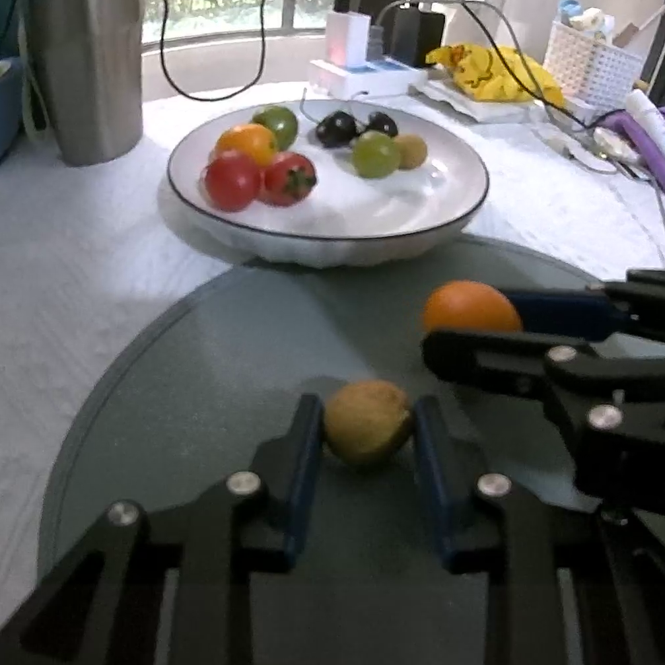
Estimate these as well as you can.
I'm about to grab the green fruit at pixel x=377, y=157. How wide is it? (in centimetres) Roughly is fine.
It's about 3 centimetres across.

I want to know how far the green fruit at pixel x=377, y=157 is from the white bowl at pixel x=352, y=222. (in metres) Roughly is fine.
They're about 0.05 metres apart.

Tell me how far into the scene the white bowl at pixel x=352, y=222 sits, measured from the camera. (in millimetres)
Approximately 205 millimetres.

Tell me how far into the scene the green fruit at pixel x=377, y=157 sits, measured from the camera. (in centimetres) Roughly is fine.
22 centimetres, roughly.

